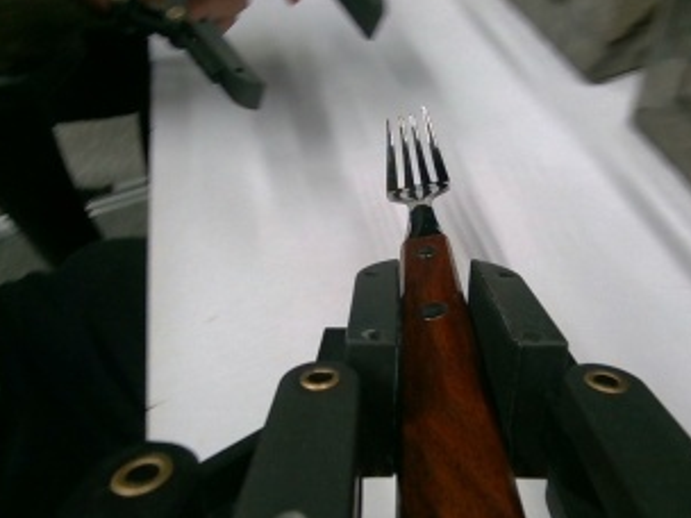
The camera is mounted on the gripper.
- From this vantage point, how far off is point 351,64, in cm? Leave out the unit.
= 33.8
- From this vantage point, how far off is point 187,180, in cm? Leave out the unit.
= 30.2
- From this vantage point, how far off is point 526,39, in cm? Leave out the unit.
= 31.4
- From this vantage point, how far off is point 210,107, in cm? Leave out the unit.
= 34.2
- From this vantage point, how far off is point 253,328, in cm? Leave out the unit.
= 22.9
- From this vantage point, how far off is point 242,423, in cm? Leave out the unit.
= 20.3
